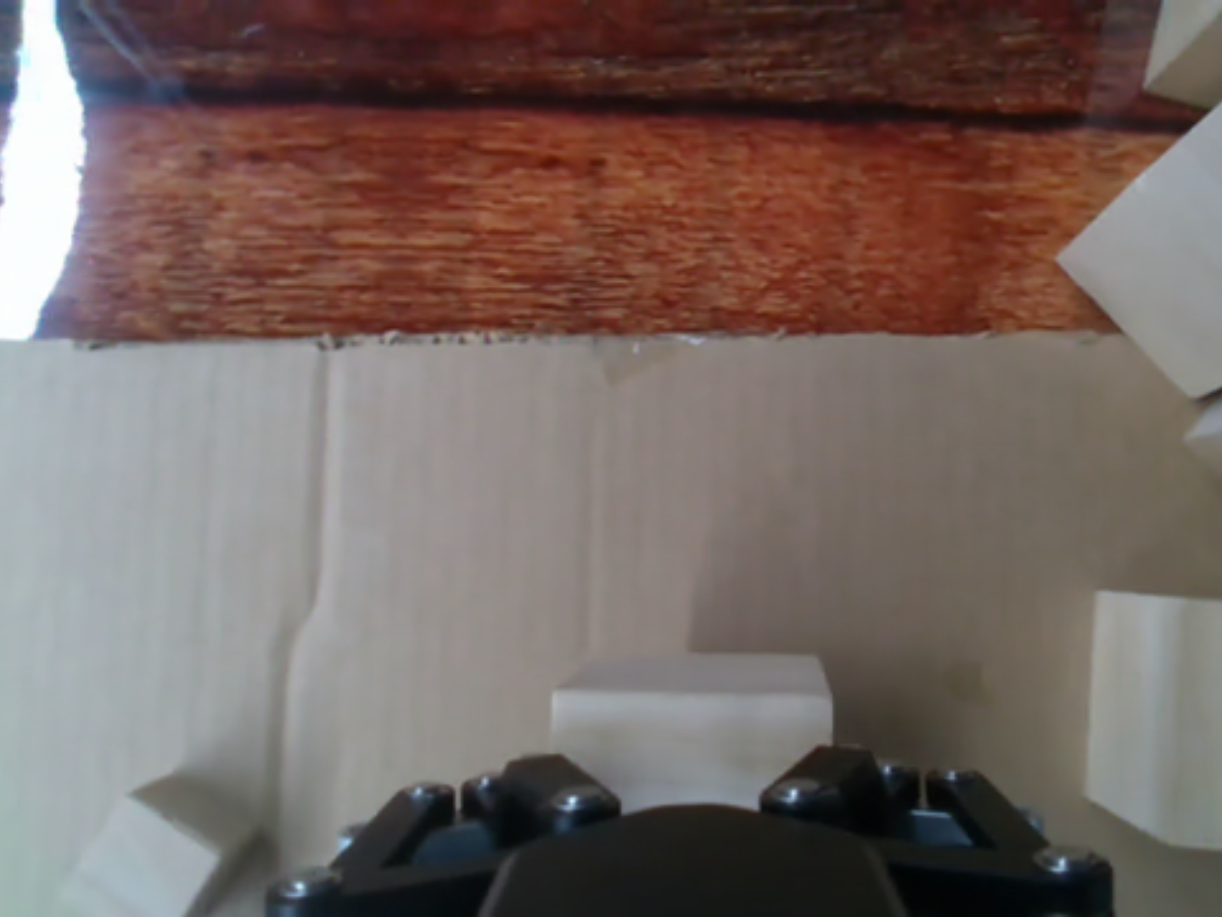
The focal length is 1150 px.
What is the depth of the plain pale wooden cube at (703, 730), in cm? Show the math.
Physical span ≈ 5.9 cm
Endpoints: (553, 734), (830, 728)
Span in pixels = √((830 − 553)² + (734 − 728)²) = 277 px
Distance = focal length × physical span / span in pixels = 1150 × 5.9 / 277 = 24.5 cm
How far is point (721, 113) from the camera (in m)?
0.364
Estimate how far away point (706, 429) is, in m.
0.348
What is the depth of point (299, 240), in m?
0.354
